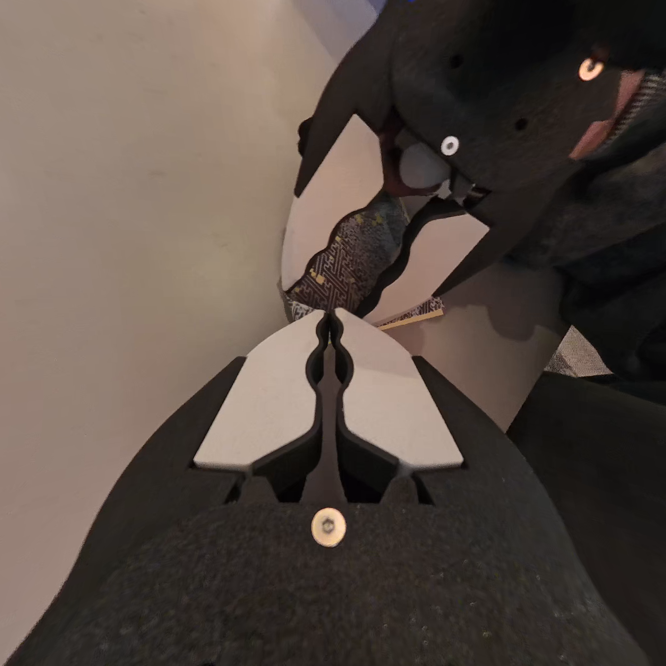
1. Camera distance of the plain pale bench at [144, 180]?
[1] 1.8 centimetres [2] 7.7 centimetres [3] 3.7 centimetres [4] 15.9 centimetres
[4] 15.9 centimetres
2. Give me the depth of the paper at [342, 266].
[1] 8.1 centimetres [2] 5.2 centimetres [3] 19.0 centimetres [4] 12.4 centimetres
[3] 19.0 centimetres
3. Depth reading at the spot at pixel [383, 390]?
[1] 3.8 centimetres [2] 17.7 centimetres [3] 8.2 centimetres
[3] 8.2 centimetres
